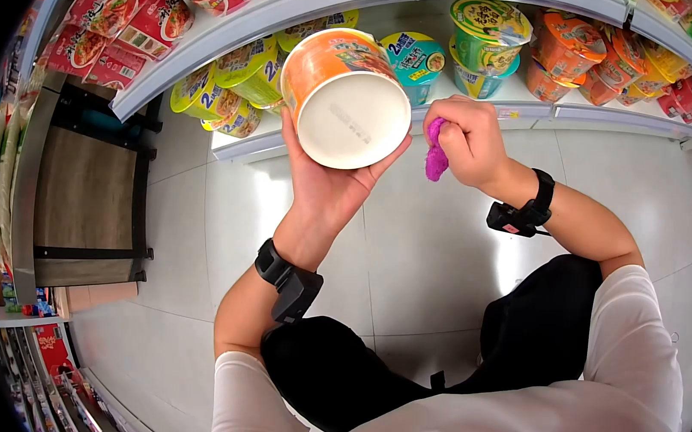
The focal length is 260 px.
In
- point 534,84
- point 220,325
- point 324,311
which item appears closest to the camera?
point 220,325

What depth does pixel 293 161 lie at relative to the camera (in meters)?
0.268

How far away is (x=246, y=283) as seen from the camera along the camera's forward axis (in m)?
0.299

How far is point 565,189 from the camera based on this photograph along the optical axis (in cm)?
22.0

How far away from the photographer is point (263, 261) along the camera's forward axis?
0.280 m

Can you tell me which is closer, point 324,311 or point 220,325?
point 220,325

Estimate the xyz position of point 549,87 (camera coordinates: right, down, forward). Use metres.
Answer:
(0.407, -0.269, 0.367)

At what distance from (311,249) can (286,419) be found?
19.5 centimetres

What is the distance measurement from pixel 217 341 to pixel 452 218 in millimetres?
568

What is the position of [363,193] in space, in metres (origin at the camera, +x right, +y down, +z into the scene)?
(0.019, -0.024, 0.284)

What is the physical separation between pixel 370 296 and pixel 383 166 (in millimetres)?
477

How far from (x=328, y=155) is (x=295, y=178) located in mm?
41

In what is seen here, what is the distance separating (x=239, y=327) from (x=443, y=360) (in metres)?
0.560

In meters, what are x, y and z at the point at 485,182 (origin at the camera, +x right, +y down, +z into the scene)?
(0.143, -0.036, 0.242)

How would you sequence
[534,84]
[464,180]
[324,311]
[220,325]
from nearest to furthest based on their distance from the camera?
[464,180], [220,325], [534,84], [324,311]

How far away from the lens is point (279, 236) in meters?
0.283

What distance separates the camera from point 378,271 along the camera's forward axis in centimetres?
67.1

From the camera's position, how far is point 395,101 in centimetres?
22.3

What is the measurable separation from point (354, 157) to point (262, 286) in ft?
0.592

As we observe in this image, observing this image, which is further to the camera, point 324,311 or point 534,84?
point 324,311

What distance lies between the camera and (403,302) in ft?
2.091

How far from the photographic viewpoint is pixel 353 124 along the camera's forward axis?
0.244m

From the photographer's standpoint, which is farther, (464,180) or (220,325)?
(220,325)
